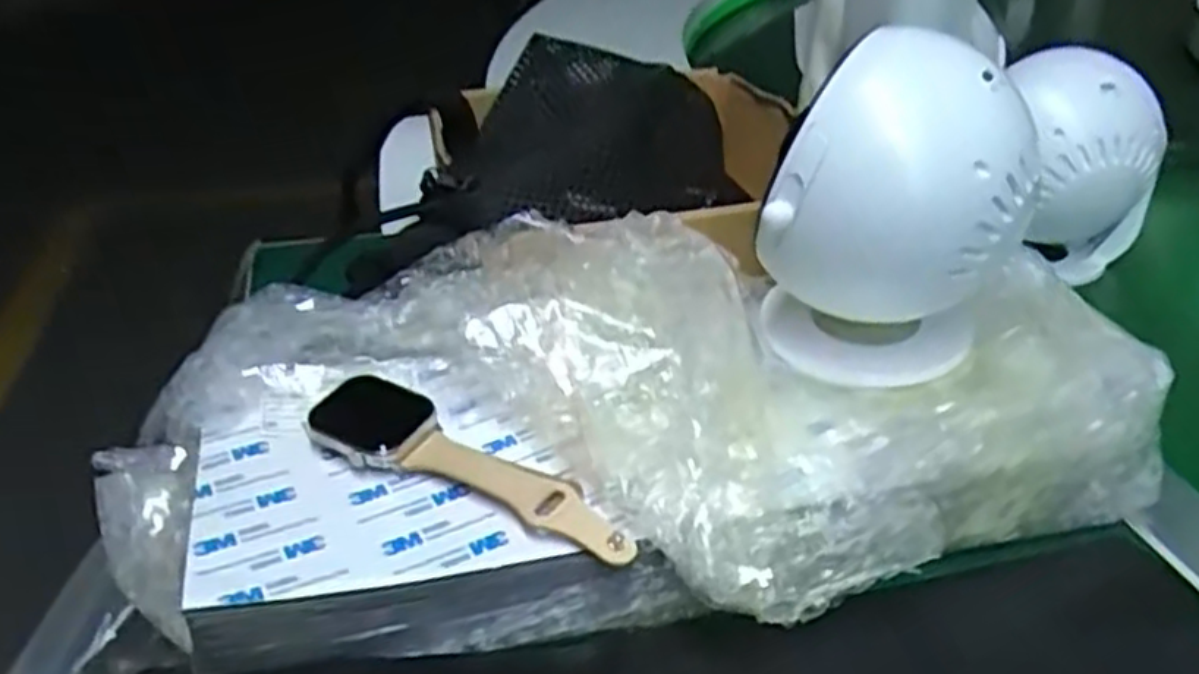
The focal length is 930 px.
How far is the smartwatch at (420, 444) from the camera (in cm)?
32.4
